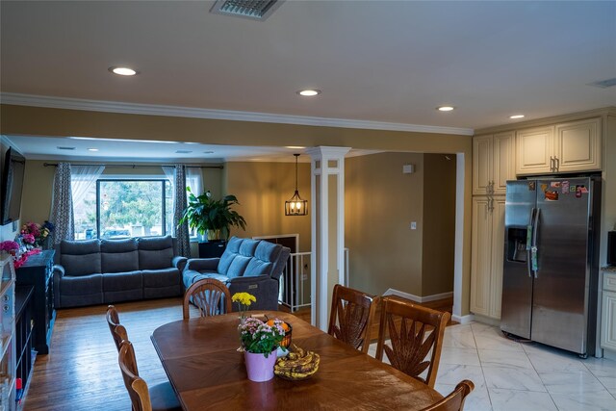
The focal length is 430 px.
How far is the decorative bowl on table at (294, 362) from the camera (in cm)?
192.1
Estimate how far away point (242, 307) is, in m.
2.196
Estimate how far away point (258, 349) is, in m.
1.887
